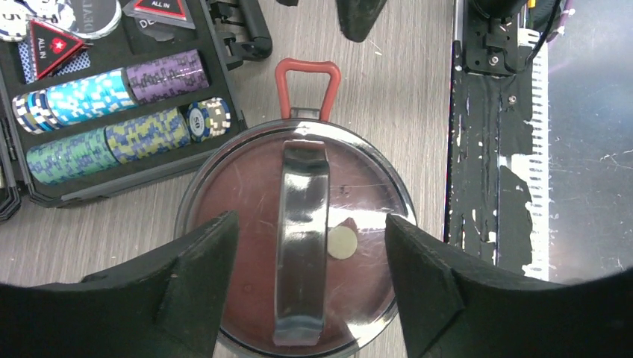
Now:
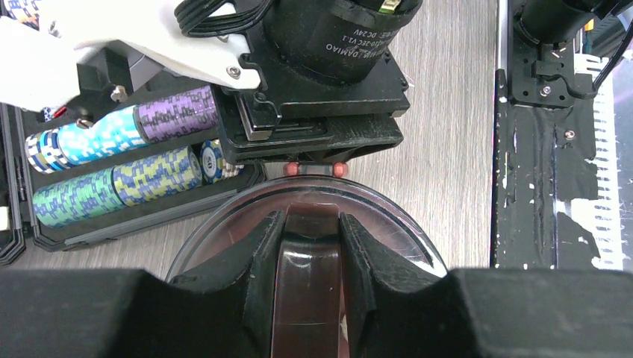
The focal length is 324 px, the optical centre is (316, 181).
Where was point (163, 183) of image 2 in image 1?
[155, 141]
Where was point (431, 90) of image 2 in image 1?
[397, 59]
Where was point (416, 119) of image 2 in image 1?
[383, 85]
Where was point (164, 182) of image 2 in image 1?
[156, 140]
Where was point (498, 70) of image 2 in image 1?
[454, 41]
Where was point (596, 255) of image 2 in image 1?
[529, 200]
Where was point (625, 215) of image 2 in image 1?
[553, 167]
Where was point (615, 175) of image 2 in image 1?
[546, 134]
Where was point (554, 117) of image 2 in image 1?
[500, 84]
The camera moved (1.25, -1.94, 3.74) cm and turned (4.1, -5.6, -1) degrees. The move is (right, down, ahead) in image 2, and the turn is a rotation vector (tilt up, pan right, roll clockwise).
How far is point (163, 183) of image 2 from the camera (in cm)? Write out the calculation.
Same point in image 1: (155, 141)
Lens distortion: small
Without the rotation = (155, 141) rotated by (-4.1, 5.6, 1) degrees = (194, 163)
Disparity in x = 194 - 163 = 31 px
Pixels from centre = 194 - 316 = -122 px
Depth = (focal length · move right - pixels from centre · move ahead) / disparity = (324 · 1.25 - (-122) · 3.74) / 31 = (405 - (-456.28)) / 31 = 861.28 / 31 = 27.8 cm
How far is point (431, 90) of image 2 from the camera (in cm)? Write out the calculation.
Same point in image 1: (397, 59)
Lens distortion: small
Without the rotation = (397, 59) rotated by (-4.1, 5.6, 1) degrees = (431, 83)
Disparity in y = 83 - 90 = -7 px, too small to triangulate
Depth by eye ≈ 36.5 cm
